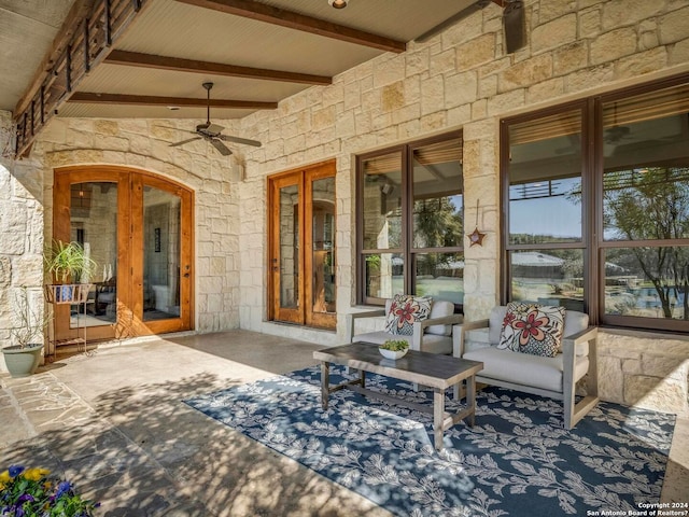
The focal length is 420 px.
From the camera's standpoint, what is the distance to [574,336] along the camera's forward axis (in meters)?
3.00

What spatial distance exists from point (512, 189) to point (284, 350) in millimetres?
3387

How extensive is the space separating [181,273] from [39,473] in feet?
18.7

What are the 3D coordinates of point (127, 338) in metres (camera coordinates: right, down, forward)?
(-3.17, 1.17, 6.09)

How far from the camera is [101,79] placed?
4.51 meters

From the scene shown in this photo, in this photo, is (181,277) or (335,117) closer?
(335,117)

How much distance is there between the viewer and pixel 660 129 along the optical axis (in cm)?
346

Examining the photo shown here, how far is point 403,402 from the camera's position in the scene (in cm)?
306

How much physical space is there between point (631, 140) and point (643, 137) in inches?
3.3

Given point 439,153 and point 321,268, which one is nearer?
point 439,153

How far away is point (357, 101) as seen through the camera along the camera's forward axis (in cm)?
541

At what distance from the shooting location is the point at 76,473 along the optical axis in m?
2.35

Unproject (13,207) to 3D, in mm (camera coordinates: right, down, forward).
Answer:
(-3844, -594, 4844)

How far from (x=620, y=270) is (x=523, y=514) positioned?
2.49 meters

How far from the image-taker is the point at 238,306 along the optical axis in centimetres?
736

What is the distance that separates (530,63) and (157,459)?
14.4ft

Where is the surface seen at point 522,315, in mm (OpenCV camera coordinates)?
(1510, 479, 3535)

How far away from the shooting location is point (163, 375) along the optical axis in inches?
172

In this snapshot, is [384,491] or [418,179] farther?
[418,179]

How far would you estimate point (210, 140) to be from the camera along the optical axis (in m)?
5.38

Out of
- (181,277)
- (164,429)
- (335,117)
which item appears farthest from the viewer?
(181,277)

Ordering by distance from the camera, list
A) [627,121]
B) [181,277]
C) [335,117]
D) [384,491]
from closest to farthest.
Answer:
1. [384,491]
2. [627,121]
3. [335,117]
4. [181,277]

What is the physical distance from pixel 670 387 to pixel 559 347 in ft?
2.73
